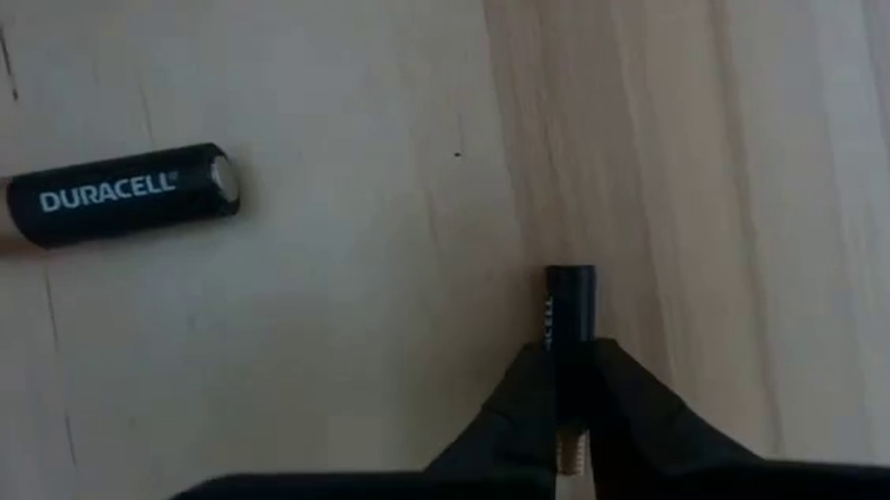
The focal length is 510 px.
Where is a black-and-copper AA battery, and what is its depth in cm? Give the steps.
Pixel: (106, 199)
Endpoints: (109, 161), (122, 234)
Apparent size = √((122 − 109)² + (234 − 161)²) = 74 px
Physical size ≈ 1.2 cm
Distance = focal length × physical size ÷ apparent size = 510 × 1.2 ÷ 74 = 8.3 cm
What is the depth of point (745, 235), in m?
0.112
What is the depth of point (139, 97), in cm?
9.7
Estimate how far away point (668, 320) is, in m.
0.111
